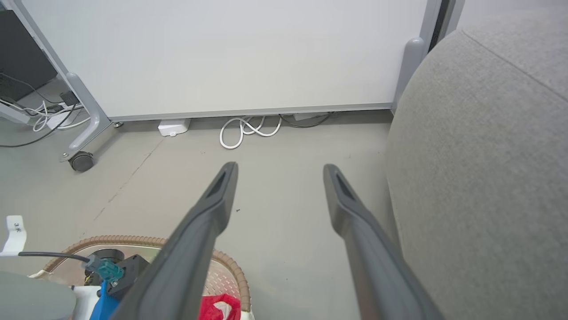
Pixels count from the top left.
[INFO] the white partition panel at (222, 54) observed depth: 55 cm.
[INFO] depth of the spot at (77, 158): 64 cm.
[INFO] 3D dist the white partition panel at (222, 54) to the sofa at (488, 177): 57 cm.
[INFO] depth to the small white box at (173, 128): 74 cm.
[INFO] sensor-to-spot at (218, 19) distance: 49 cm.
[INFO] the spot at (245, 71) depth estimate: 57 cm.
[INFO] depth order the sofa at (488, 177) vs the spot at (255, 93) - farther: The spot at (255, 93).
